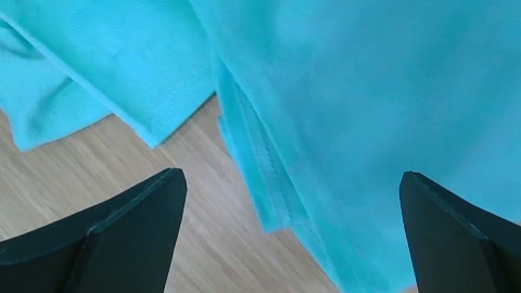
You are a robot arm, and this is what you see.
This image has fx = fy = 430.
Ignoring sideways offset, the t-shirt seen at 405,33 is ahead of the fingertips along the gripper's pointing direction by 72 mm.
Laterally, the t-shirt seen at 405,33 lies away from the gripper tips by 50 mm to the right.
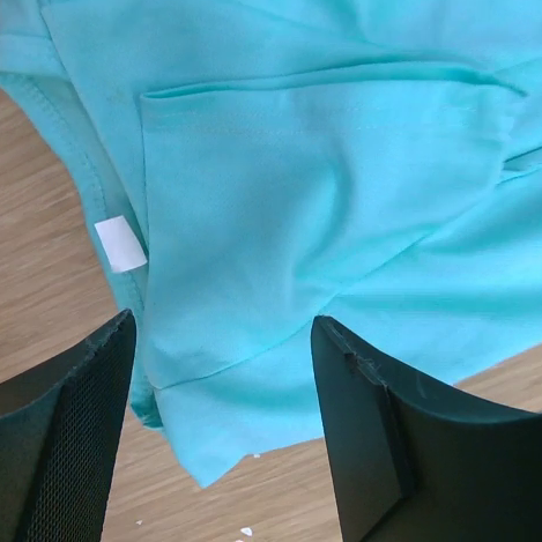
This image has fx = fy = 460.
Ignoring sideways offset, the cloth seen at 328,161 is ahead of the fingertips along the gripper's pointing direction by 74 mm.
Laterally, the cloth seen at 328,161 lies away from the gripper tips by 43 mm to the right.
